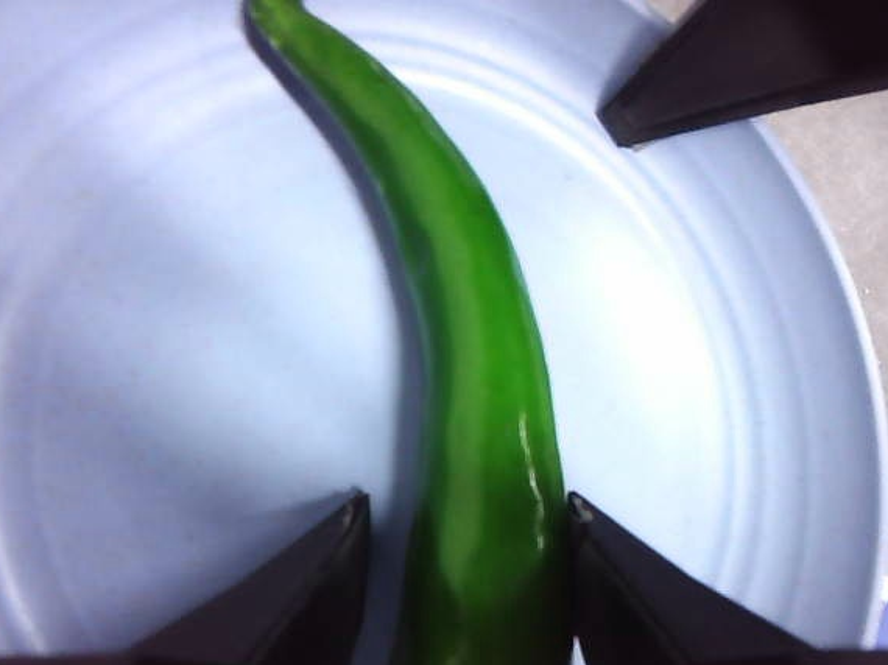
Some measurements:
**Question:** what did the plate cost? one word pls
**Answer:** Unknown

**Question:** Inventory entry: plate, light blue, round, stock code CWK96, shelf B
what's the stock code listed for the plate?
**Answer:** Stock code CWK96

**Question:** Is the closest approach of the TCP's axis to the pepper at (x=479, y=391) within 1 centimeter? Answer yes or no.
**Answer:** No

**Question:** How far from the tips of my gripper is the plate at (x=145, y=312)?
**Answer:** 7 centimeters

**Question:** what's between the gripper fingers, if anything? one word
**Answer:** Pepper

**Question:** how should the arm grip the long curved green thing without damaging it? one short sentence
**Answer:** Close gently around its thicker part with low force so the skin doesn't get crushed.

